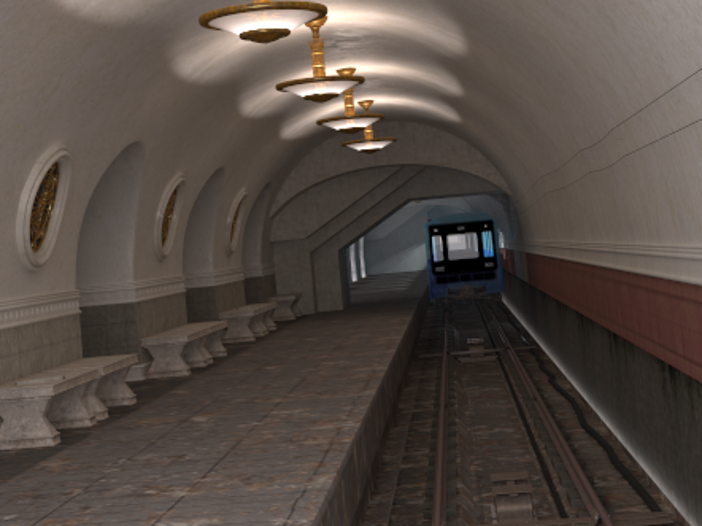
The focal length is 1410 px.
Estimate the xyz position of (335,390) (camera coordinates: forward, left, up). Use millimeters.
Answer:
(14318, 155, -1271)

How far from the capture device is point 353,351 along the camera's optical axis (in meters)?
19.3

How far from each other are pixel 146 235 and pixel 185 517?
10.7 m

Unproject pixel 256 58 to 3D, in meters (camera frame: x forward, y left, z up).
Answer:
(17.25, 1.17, 2.53)

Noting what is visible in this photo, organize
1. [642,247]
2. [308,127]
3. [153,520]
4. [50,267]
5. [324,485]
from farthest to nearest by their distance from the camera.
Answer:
1. [308,127]
2. [50,267]
3. [642,247]
4. [324,485]
5. [153,520]

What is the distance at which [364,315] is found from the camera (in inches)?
1143

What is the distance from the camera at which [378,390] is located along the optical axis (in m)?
14.3

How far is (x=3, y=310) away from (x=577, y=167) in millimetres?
6404

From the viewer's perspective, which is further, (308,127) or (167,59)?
(308,127)

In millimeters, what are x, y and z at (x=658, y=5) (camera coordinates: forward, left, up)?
(7541, -1656, 1387)

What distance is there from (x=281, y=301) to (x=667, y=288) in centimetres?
1970

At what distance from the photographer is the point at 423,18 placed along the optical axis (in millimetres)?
14833

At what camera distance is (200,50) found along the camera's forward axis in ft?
49.8

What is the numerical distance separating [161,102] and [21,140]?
3888mm

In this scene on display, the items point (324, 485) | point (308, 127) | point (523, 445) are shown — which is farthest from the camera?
point (308, 127)

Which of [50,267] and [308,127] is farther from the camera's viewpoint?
[308,127]

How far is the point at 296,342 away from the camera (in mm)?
22355

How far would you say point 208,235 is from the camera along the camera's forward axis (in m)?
23.6

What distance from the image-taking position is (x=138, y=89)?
48.2ft

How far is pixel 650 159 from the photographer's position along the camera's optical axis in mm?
10299

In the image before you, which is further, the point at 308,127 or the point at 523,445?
the point at 308,127

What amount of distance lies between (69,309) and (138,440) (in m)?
3.39

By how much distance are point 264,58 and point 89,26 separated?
5873 millimetres
